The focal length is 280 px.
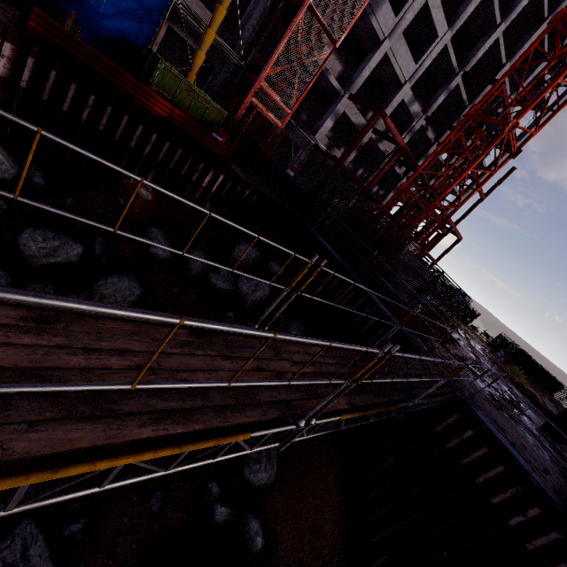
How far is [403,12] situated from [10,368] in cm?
2685

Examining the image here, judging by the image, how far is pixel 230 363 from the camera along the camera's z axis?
3.19m

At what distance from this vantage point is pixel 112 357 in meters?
2.34

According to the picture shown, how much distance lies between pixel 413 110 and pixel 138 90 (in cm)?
2329

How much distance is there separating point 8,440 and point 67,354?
646mm

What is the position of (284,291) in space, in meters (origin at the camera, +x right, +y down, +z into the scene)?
(0.02, 0.12, 3.92)

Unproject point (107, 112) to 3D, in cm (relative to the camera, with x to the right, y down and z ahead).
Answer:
(-581, -566, 937)

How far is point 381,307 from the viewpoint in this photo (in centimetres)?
1139

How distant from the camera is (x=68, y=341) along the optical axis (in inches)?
87.4

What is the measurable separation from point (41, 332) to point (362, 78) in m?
24.8

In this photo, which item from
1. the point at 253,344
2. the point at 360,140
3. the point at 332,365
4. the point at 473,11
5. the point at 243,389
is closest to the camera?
the point at 243,389

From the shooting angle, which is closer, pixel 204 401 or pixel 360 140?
pixel 204 401

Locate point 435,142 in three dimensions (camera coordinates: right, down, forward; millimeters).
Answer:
(14923, -13878, 27844)

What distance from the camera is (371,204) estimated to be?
30.0 meters

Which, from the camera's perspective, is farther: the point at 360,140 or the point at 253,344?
the point at 360,140

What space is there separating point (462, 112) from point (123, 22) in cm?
2831

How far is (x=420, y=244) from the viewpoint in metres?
17.8

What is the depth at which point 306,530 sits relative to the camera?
9.05 metres

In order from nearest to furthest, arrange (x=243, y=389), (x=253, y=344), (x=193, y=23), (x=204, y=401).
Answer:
(x=204, y=401) < (x=243, y=389) < (x=253, y=344) < (x=193, y=23)

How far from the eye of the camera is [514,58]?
82.2ft

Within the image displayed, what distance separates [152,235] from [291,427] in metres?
9.70

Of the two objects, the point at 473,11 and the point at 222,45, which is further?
the point at 473,11

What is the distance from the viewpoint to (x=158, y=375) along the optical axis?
2.50m
